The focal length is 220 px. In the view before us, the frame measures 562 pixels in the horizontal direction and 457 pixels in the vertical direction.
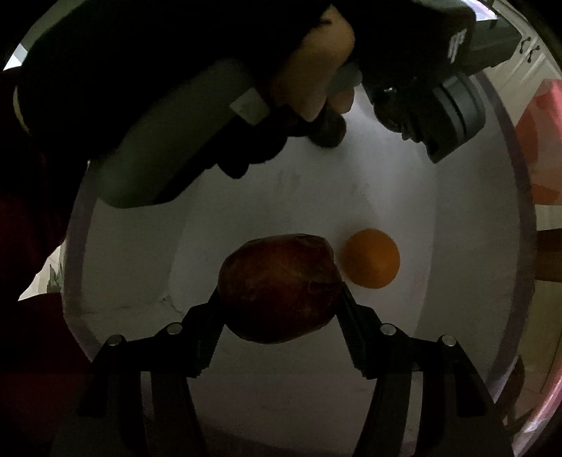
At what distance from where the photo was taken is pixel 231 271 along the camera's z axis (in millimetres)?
100

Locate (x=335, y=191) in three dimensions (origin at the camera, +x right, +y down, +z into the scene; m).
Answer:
(0.051, -0.038, 0.196)

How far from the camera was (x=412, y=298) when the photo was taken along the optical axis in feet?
0.573

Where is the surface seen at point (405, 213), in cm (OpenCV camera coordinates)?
(12.2, -1.9, 18.8)

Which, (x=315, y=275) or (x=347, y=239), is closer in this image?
(x=315, y=275)

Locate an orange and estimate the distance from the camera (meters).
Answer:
(371, 258), 0.155 meters

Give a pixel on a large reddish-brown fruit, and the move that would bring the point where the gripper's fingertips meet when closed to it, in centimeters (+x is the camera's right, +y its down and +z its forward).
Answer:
[279, 288], offset (-0.2, -1.2, -3.7)

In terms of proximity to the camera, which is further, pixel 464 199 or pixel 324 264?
pixel 464 199

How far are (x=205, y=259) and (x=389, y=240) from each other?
0.162 m

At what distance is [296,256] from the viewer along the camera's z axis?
9.9 centimetres

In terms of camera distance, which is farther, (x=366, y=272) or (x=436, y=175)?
(x=436, y=175)

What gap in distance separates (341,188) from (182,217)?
157mm

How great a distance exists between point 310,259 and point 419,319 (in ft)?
0.505

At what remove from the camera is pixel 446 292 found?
14.1cm

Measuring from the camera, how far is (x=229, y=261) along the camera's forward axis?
0.342 ft

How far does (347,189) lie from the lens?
0.644 feet

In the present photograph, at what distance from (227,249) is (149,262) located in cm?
8.8

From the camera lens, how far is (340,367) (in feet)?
0.548

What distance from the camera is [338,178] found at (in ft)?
0.651
